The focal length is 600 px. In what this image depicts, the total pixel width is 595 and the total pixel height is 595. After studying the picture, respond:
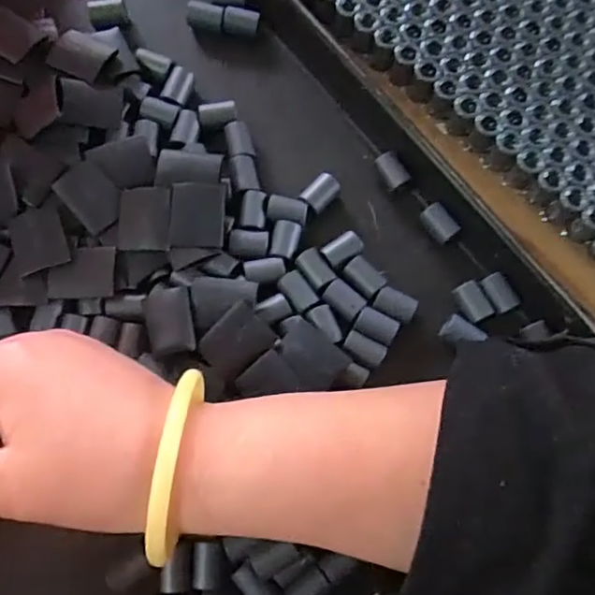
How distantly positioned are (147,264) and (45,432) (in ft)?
0.38

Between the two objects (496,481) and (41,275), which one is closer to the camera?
(496,481)

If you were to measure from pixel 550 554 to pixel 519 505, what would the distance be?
0.02 metres

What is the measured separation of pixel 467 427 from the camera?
0.21m

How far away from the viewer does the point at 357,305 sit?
29.4 cm

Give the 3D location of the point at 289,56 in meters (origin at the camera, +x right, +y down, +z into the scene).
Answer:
(-0.005, -0.139, 0.345)

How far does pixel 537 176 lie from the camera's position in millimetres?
304

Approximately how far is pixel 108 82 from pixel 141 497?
21.7 cm

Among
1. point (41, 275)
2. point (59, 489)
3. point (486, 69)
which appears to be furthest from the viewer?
point (486, 69)

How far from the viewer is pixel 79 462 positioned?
0.19m

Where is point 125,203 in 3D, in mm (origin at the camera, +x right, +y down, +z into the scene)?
(-84, -46, 293)

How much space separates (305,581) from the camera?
0.26 meters

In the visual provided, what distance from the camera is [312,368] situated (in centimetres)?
27.7

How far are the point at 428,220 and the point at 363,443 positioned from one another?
0.463 feet

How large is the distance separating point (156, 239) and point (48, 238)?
0.05 m

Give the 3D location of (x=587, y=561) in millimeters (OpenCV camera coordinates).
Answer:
(93, 85, 193)

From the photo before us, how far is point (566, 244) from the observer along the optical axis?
0.32 metres

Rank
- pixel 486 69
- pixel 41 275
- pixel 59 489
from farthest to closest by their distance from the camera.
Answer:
pixel 486 69, pixel 41 275, pixel 59 489

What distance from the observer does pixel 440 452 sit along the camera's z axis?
0.20 meters

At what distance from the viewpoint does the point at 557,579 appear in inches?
7.67

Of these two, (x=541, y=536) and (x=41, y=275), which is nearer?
(x=541, y=536)

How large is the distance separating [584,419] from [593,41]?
8.88 inches

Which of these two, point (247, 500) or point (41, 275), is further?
point (41, 275)
